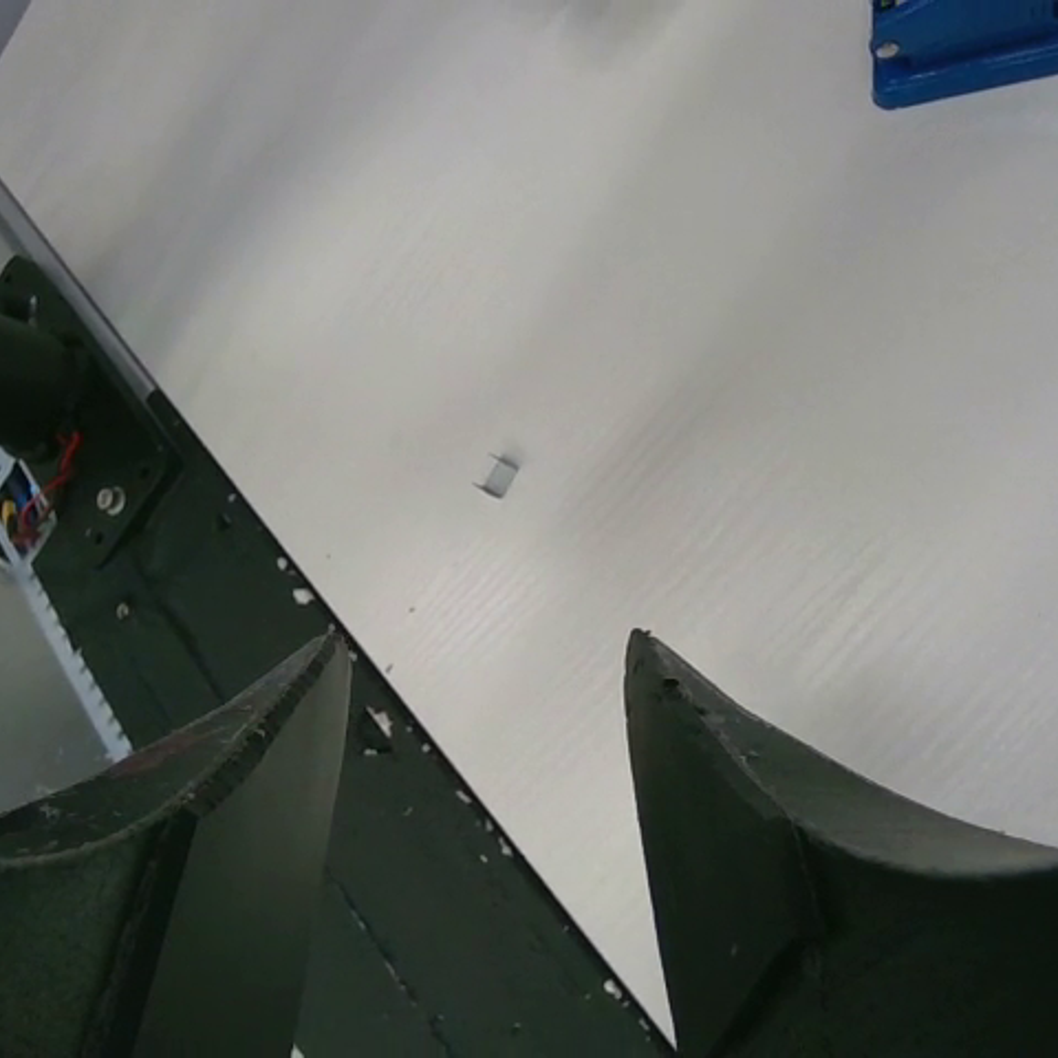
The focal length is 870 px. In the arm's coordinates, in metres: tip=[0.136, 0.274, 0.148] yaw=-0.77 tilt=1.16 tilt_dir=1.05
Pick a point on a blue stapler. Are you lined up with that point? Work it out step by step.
Blue stapler: pixel (935, 49)
Spot straight below the gripper: (706, 687)
Error right in the image ≈ 0.083 m
Error up in the image ≈ 0.179 m
Image right, in the arm's axes = (cos(yaw), sin(yaw)) = (cos(-0.77), sin(-0.77)) = (0.718, -0.696)
Image up, in the arm's axes = (-sin(yaw), cos(yaw)) = (0.696, 0.718)
Move = error right · image right + error up · image up = 0.083 · (0.718, -0.696) + 0.179 · (0.696, 0.718) = (0.184, 0.071) m
Target = tip + move = (0.136, 0.274) + (0.184, 0.071) = (0.320, 0.345) m
Distance to move = √(0.184² + 0.071²) = 0.197 m
Lined up (within 0.02 m)? 0.197 ≥ 0.02, so no
